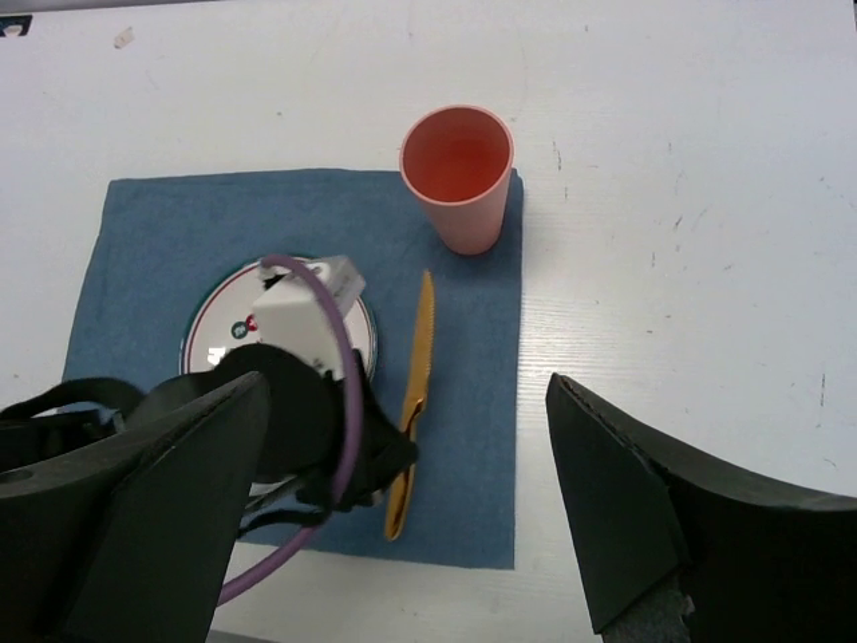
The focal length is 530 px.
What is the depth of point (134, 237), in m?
0.58
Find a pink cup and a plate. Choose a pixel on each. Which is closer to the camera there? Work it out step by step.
Pink cup: at (457, 150), depth ≈ 44.6 cm
Plate: at (221, 327), depth ≈ 52.9 cm
Compare the depths: 44.6 < 52.9
Closer: pink cup
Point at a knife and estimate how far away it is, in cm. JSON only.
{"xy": [423, 331], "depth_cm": 43.5}
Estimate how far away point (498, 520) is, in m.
0.44
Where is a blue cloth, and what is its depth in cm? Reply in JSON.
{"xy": [174, 235], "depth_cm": 57.3}
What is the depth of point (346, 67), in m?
0.59
